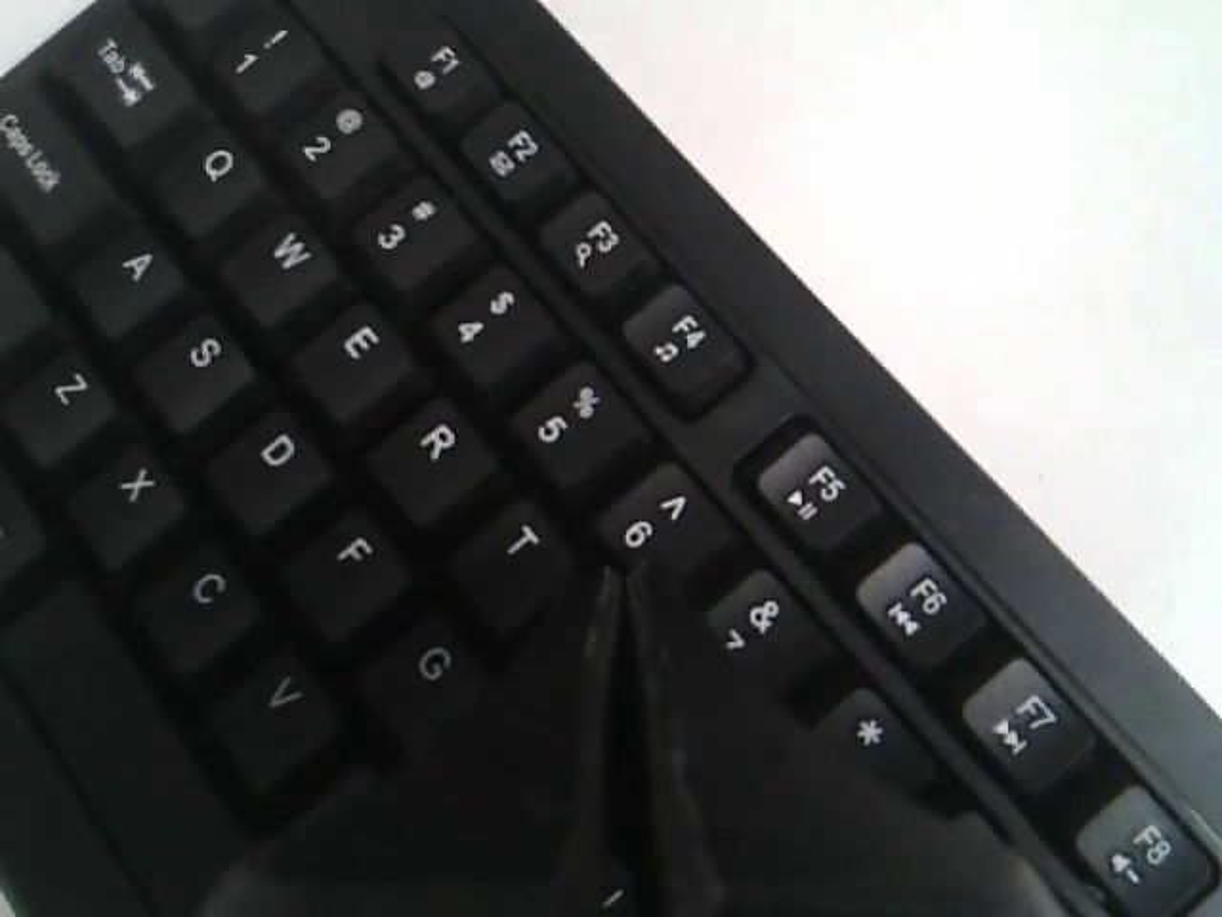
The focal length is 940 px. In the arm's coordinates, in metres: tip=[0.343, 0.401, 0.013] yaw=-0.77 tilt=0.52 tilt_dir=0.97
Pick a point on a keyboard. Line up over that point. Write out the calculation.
Keyboard: at (388, 339)
Going straight down, the gripper lands at: (624, 679)
Gap right in the image: about -0.036 m
Gap up in the image: about 0.047 m
Image right, in the arm's axes = (cos(yaw), sin(yaw)) = (cos(-0.77), sin(-0.77)) = (0.718, -0.696)
Image up, in the arm's axes = (-sin(yaw), cos(yaw)) = (0.696, 0.718)
Move = gap right * image right + gap up * image up = -0.036 * (0.718, -0.696) + 0.047 * (0.696, 0.718) = (0.007, 0.059) m
New position = tip + move = (0.343, 0.401) + (0.007, 0.059) = (0.350, 0.460) m
Distance to move = sqrt(0.007^2 + 0.059^2) = 0.059 m
Already lined up (within 0.02 m)? 0.059 >= 0.02, so no
